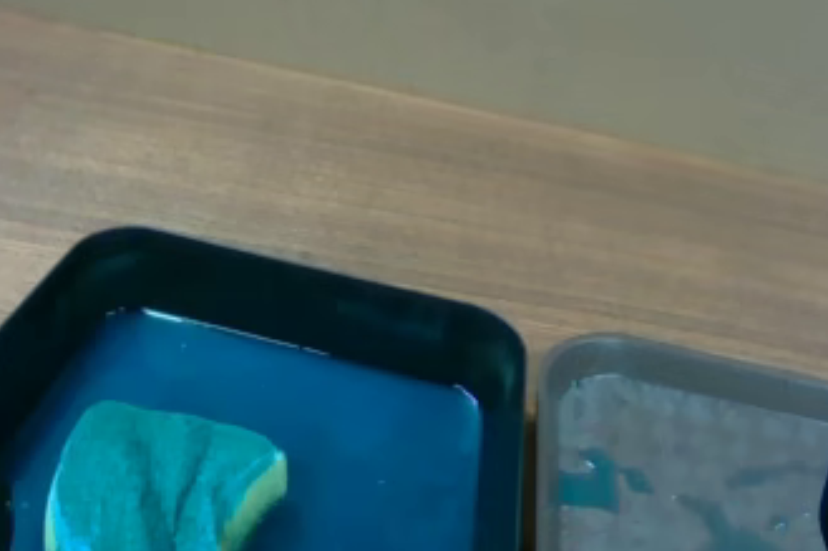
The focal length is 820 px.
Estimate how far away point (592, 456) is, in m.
0.333
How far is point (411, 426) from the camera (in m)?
0.329
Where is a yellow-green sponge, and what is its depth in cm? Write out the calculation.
Position in the image: (169, 479)
Edge pixels: (46, 511), (238, 550)
Size in the image = sqrt((238 - 46)^2 + (550 - 511)^2) = 196 px
Physical size ≈ 5.8 cm
Distance from the camera = focal length * physical size / size in the image = 820 * 5.8 / 196 = 24.3 cm
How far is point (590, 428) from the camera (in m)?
0.347
